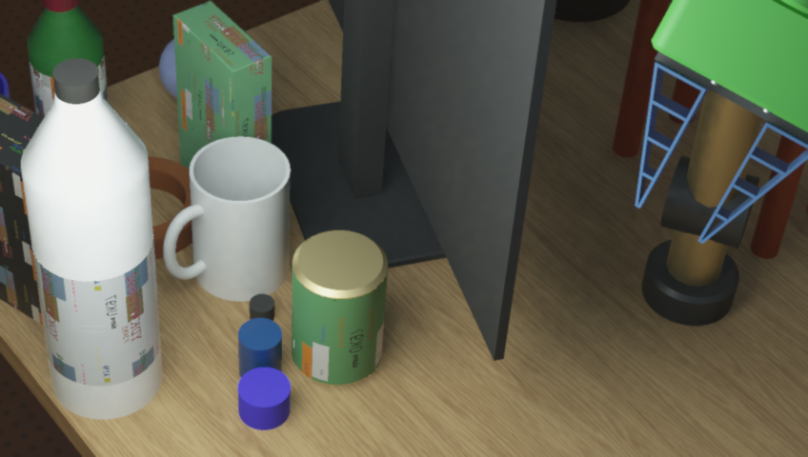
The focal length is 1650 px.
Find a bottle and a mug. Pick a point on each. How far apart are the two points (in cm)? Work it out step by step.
Bottle: at (93, 249), depth ~ 116.3 cm
Mug: at (235, 230), depth ~ 133.3 cm
Offset across the image ~ 8.4 cm
Depth offset = 133.3 - 116.3 = 17.0 cm
Distance = sqrt(offset across the image**2 + depth offset**2) = sqrt(8.4**2 + 17.0**2) = 19.0 cm
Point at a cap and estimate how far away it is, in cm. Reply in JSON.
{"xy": [262, 307], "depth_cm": 136.5}
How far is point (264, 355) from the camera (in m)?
1.299
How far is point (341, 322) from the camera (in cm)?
127.3
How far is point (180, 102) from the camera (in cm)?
144.1
